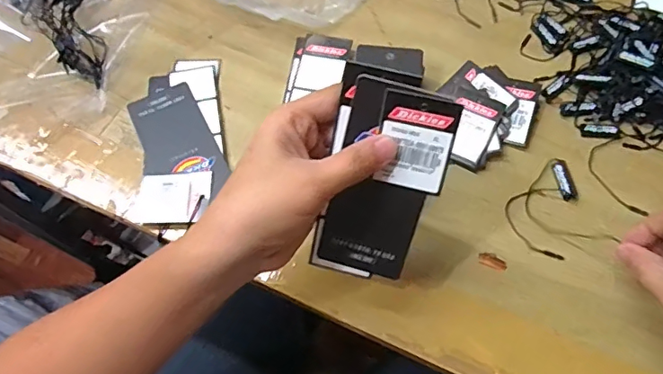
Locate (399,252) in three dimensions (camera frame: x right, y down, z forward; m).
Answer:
(0.038, 0.036, 0.282)

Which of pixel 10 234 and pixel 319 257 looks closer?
pixel 319 257

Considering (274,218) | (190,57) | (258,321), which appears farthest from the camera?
(258,321)

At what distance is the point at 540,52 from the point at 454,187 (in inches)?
5.69

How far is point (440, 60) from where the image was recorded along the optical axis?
409 mm

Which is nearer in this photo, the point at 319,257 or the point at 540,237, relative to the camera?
the point at 319,257

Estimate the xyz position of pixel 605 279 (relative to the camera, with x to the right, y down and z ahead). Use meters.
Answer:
(0.176, 0.059, 0.326)

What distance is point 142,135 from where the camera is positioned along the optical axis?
380 mm

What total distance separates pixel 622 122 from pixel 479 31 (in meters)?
0.13

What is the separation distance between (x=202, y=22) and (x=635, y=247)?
0.36 metres

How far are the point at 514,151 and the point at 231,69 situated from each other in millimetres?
227

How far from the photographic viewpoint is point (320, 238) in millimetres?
289

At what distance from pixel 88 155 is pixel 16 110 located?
7.2 centimetres

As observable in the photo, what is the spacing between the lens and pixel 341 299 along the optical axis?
12.82 inches

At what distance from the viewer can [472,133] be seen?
14.40 inches

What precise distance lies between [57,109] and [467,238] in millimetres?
318

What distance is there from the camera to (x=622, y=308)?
318mm

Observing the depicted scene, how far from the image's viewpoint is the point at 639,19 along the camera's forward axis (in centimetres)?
41.3

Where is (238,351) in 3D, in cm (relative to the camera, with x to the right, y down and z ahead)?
(-9.7, 17.1, 52.8)

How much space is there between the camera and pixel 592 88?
385mm

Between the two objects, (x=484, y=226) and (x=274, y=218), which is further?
(x=484, y=226)

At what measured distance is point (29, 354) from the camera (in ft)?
0.91

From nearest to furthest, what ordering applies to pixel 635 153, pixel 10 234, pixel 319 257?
1. pixel 319 257
2. pixel 635 153
3. pixel 10 234
